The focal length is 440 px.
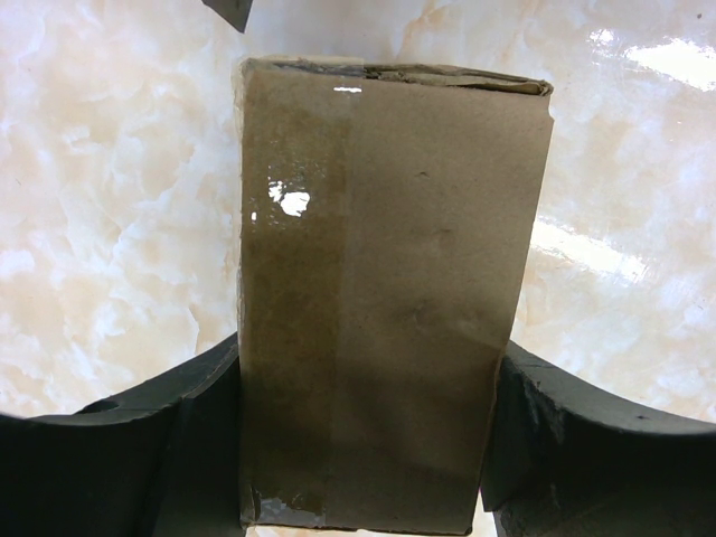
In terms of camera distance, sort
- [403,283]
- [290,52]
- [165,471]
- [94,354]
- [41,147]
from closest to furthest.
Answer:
[165,471]
[403,283]
[290,52]
[41,147]
[94,354]

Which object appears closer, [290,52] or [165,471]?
[165,471]

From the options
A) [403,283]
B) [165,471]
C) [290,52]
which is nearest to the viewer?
[165,471]

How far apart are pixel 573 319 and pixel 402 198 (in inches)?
5.59

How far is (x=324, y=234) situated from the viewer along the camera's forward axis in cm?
8.9

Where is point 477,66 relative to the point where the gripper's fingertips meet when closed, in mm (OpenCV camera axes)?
(44, -100, 23)

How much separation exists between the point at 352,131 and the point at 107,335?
21.1cm

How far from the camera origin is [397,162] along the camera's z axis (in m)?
0.085

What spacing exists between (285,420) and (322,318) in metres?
0.027

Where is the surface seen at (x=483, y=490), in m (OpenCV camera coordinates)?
(0.032, 0.059, 0.116)

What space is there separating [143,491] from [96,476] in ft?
0.039

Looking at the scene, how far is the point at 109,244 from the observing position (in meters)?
0.218

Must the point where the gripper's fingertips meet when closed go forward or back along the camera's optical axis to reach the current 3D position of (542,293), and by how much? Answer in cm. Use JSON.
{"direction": "forward", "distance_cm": 4.3}

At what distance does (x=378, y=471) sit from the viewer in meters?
0.105

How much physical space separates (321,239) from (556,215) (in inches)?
5.16

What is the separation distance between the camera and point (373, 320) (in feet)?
0.308

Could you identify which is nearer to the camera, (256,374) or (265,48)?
(256,374)

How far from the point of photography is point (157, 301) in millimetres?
223

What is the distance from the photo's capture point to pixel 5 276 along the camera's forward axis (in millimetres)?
232

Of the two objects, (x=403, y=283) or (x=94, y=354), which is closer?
(x=403, y=283)

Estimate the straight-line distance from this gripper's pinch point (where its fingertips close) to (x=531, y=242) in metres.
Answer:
0.087

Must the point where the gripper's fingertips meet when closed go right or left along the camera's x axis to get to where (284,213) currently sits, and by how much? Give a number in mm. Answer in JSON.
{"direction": "left", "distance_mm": 17}

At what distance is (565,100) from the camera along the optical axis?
0.171 m

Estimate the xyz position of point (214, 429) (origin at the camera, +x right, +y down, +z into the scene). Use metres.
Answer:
(-0.031, 0.033, 0.091)

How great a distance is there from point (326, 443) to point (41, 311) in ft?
0.699

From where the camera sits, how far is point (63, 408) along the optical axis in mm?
251

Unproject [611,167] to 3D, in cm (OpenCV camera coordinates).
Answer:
(10.0, -4.1, 17.5)
